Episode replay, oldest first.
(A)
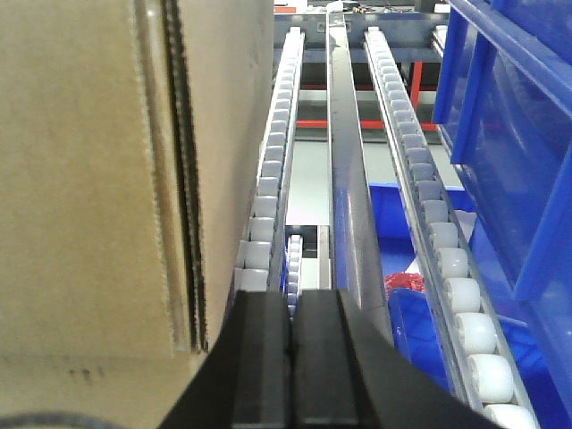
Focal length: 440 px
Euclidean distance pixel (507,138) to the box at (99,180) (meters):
0.331
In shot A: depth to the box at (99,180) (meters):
0.132
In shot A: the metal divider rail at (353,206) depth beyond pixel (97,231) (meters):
0.259
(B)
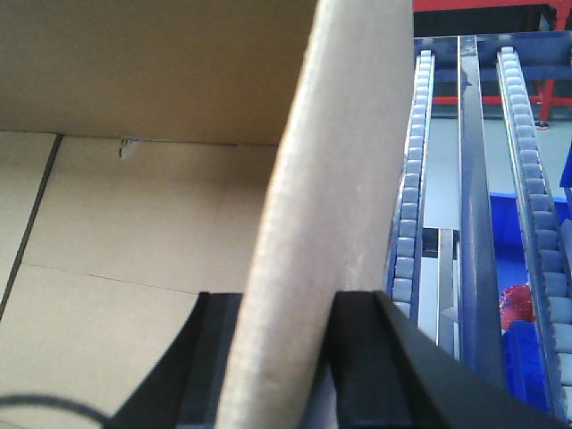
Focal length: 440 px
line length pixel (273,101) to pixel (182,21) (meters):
0.089
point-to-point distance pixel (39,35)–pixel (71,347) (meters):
0.240
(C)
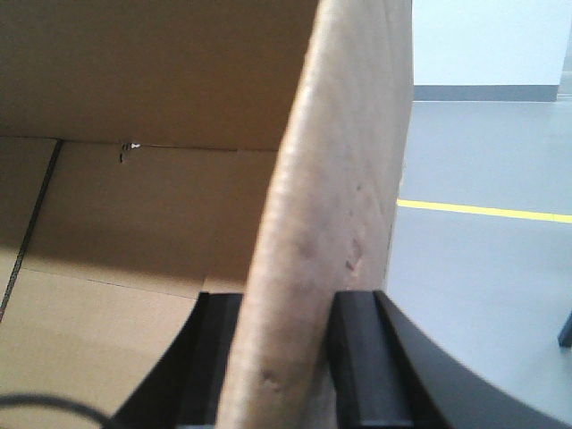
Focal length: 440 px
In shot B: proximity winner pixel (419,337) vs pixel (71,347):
pixel (419,337)
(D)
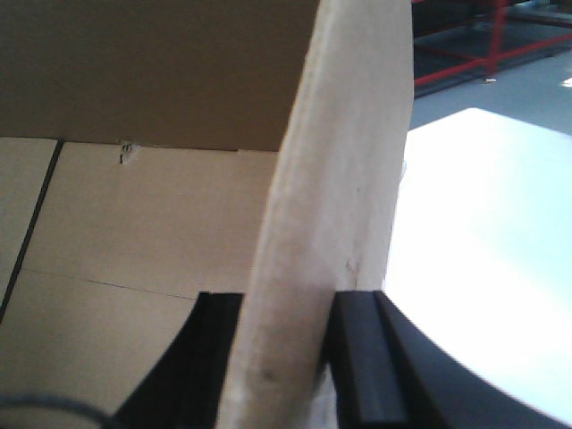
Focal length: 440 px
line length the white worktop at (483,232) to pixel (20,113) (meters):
0.609
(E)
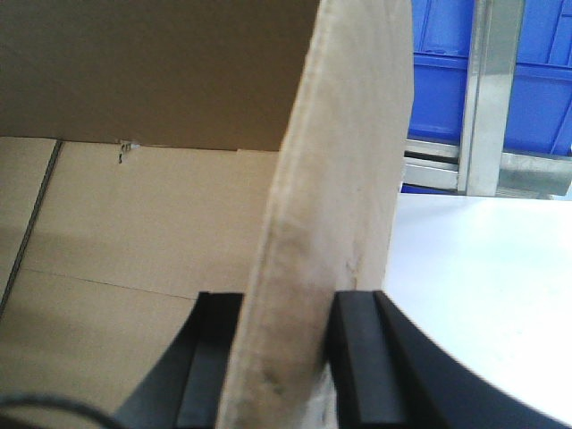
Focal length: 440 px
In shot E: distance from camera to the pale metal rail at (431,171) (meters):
0.792
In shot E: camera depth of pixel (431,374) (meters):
0.074
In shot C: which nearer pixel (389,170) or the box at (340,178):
box at (340,178)
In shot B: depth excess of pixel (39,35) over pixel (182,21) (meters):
0.040
